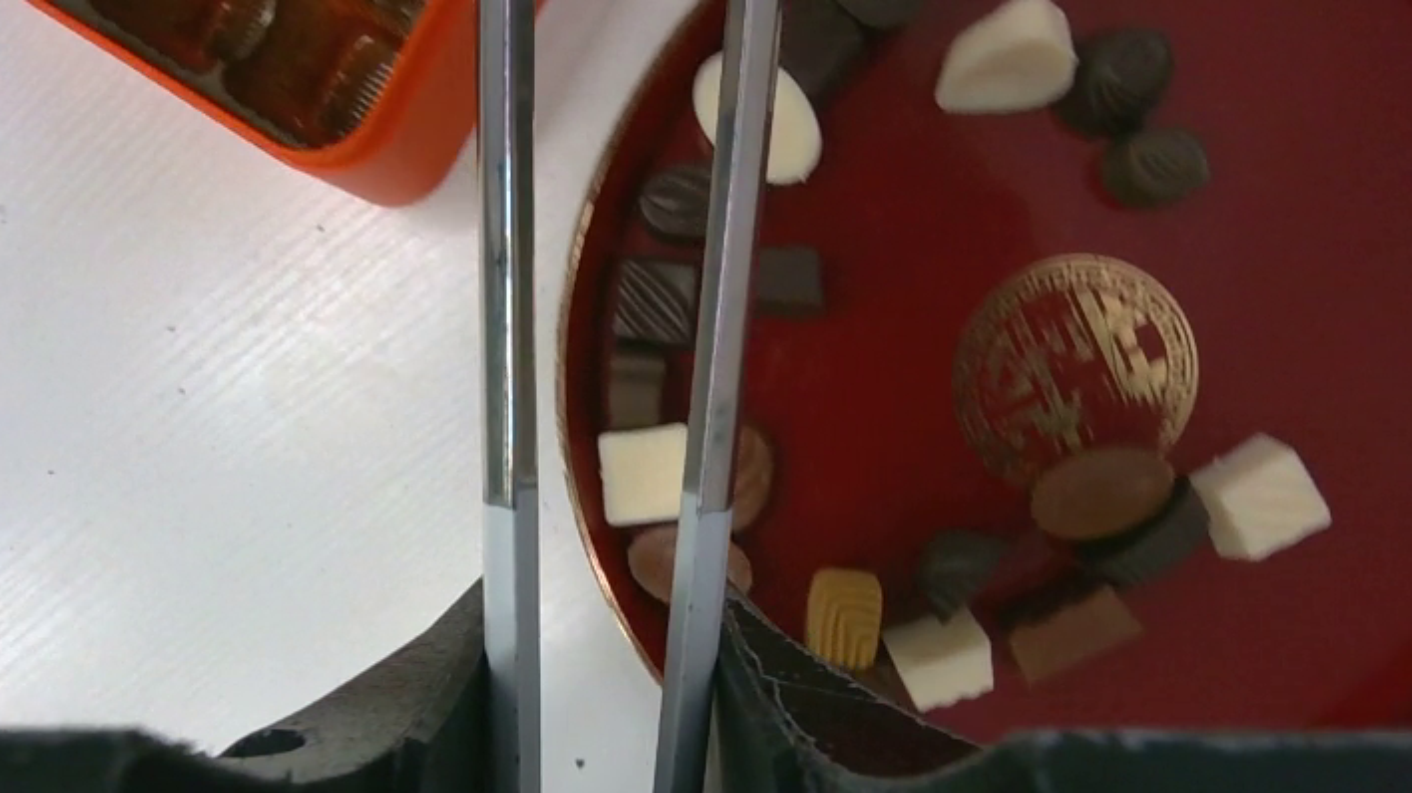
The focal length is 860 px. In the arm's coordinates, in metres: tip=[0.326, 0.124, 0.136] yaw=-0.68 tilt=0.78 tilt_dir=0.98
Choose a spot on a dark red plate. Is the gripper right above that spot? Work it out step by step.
Dark red plate: pixel (1367, 242)
Where the gripper would land: (637, 496)
Gap right in the picture ≈ 0.205 m
Gap up in the picture ≈ 0.074 m
Picture right, in the arm's axes = (cos(yaw), sin(yaw)) = (cos(-0.68), sin(-0.68)) = (0.778, -0.629)
Picture up, in the arm's axes = (-sin(yaw), cos(yaw)) = (0.629, 0.778)
Move = gap right · picture right + gap up · picture up = 0.205 · (0.778, -0.629) + 0.074 · (0.629, 0.778) = (0.206, -0.071) m
New position = tip + move = (0.326, 0.124) + (0.206, -0.071) = (0.532, 0.053) m
Distance to move = √(0.206² + (-0.071)²) = 0.218 m
Lined up (within 0.02 m)? 0.218 ≥ 0.02, so no
